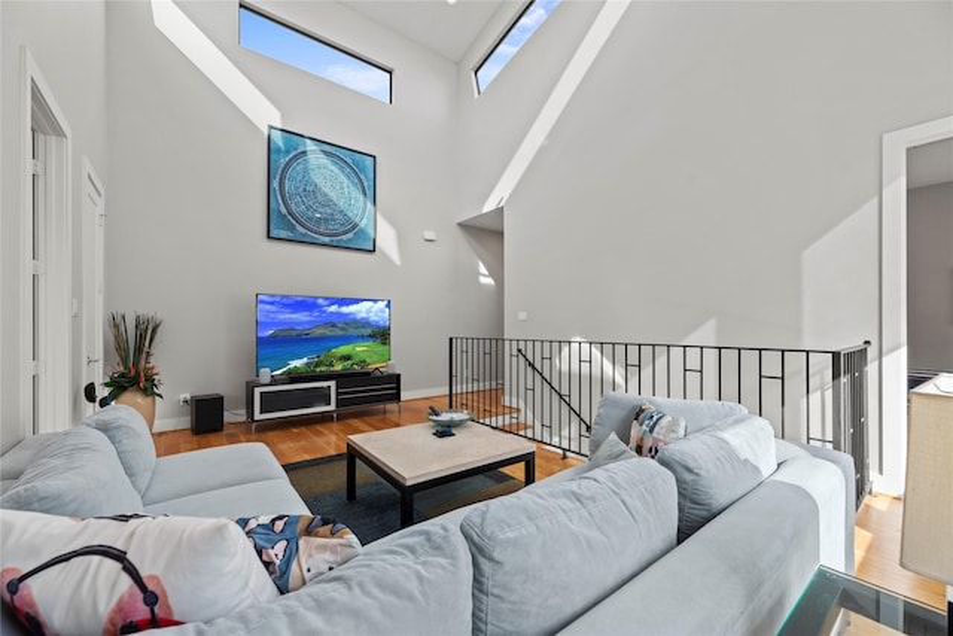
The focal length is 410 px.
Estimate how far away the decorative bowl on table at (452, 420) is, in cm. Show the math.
Edge pixels: (427, 418), (471, 418)
Real size ≈ 28.8 cm
Apparent size = 471 - 427 = 44 px
Distance = focal length · real size / apparent size = 410 · 28.8 / 44 = 268.4 cm
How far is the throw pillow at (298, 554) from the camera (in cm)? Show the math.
Edge pixels: (271, 579), (351, 530)
Real size ≈ 16.3 cm
Apparent size = √((351 - 271)² + (579 - 530)²) = 94 px
Distance = focal length · real size / apparent size = 410 · 16.3 / 94 = 71.1 cm
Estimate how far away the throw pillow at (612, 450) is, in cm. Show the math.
Edge pixels: (590, 468), (620, 439)
Real size ≈ 15.8 cm
Apparent size = √((620 - 590)² + (468 - 439)²) = 42 px
Distance = focal length · real size / apparent size = 410 · 15.8 / 42 = 154.2 cm
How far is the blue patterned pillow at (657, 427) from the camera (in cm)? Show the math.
Edge pixels: (634, 413), (685, 436)
Real size ≈ 22.8 cm
Apparent size = √((685 - 634)² + (436 - 413)²) = 56 px
Distance = focal length · real size / apparent size = 410 · 22.8 / 56 = 166.9 cm
